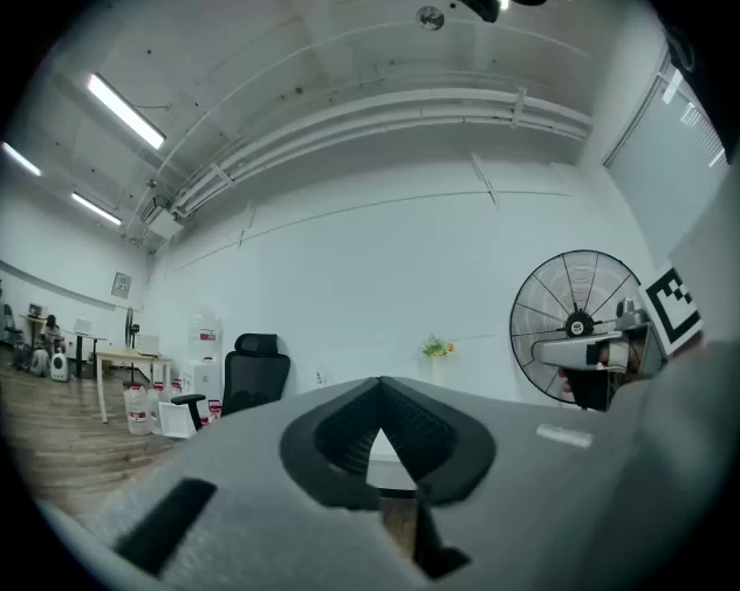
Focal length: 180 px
**Question:** which of point (301,376) and point (440,356) does the camera see from farther away
Tell me briefly.
**Answer:** Of the two, point (301,376) and point (440,356), the farther is point (301,376).

**Question:** Identify whichever of point (249,210) and point (347,201) lies farther from the camera. Tell me briefly.
**Answer:** In this photo, of point (249,210) and point (347,201), the more distant one is point (249,210).

**Question:** Does the camera see point (235,317) from a shorter distance than point (363,288)?
**Answer:** Nope

